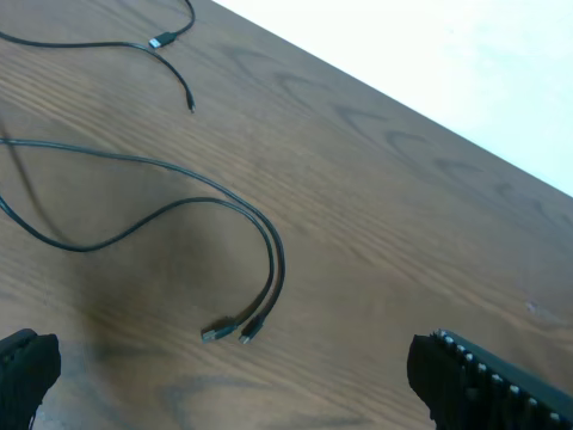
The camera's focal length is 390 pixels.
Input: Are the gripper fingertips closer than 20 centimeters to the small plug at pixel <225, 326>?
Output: no
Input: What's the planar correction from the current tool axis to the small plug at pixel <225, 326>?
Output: left by 1.2 centimeters and down by 19.5 centimeters
